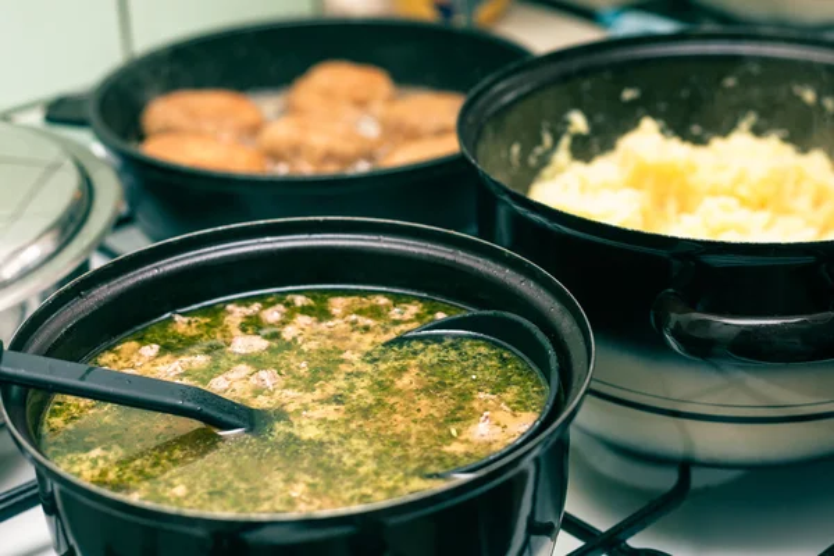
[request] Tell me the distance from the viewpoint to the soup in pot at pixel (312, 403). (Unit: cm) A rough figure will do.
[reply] 67 centimetres
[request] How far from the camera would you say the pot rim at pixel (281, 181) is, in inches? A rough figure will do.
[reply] 33 inches
